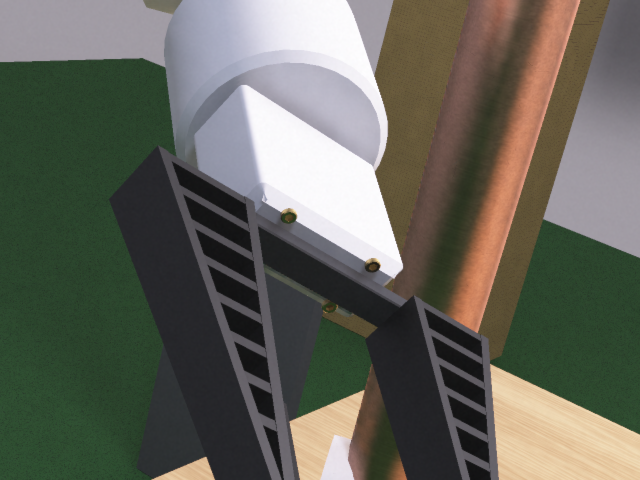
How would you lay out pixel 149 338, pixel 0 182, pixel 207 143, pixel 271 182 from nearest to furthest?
pixel 271 182 < pixel 207 143 < pixel 149 338 < pixel 0 182

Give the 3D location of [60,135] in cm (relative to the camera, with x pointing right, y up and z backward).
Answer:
(-99.0, 39.9, -508.2)

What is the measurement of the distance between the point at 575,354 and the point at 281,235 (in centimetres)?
387.0

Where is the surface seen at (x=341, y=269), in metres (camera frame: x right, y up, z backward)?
(0.006, -0.009, -0.401)

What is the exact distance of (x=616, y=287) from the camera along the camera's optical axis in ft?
16.193

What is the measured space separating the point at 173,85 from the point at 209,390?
16.5 centimetres

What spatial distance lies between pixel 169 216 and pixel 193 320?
0.033m

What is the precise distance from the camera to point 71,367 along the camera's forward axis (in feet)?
10.605

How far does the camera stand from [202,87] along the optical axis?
43.1 cm

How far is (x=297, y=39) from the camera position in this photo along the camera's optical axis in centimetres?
43.3

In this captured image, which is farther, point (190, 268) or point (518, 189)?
point (518, 189)

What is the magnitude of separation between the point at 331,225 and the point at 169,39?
0.385 ft

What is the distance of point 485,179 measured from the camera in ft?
1.975

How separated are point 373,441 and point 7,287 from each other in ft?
9.998

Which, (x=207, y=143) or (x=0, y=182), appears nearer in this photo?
(x=207, y=143)

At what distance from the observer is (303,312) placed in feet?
8.345

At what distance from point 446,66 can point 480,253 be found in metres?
3.028

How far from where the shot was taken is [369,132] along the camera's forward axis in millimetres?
449

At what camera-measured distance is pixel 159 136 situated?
5406 millimetres

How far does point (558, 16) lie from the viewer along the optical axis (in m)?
0.570

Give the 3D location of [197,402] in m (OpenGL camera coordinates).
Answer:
(-0.030, -0.039, -0.321)

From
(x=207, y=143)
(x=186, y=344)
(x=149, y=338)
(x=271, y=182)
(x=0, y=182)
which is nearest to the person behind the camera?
(x=186, y=344)

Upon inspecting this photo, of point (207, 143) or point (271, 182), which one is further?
point (207, 143)
